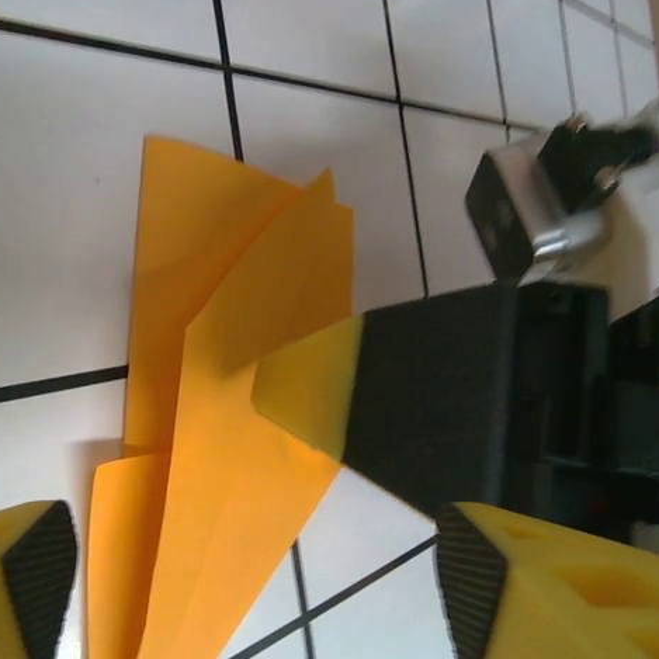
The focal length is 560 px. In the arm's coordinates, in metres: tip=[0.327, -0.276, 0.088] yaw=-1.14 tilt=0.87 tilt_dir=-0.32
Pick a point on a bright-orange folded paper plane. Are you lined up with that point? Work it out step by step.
Bright-orange folded paper plane: pixel (224, 408)
Where the gripper would land, going straight down: (77, 476)
Offset right in the picture ≈ 0.047 m
Offset up in the picture ≈ 0.018 m
Picture right, in the arm's axes = (cos(yaw), sin(yaw)) = (cos(-1.14), sin(-1.14)) = (0.418, -0.909)
Picture up, in the arm's axes = (-sin(yaw), cos(yaw)) = (0.909, 0.418)
Move = offset right * picture right + offset up * picture up = 0.047 * (0.418, -0.909) + 0.018 * (0.909, 0.418) = (0.036, -0.035) m
Target = tip + move = (0.327, -0.276) + (0.036, -0.035) = (0.363, -0.311) m
Length of the move = sqrt(0.036^2 + (-0.035)^2) = 0.050 m
Lined up (within 0.02 m)? 0.050 >= 0.02, so no
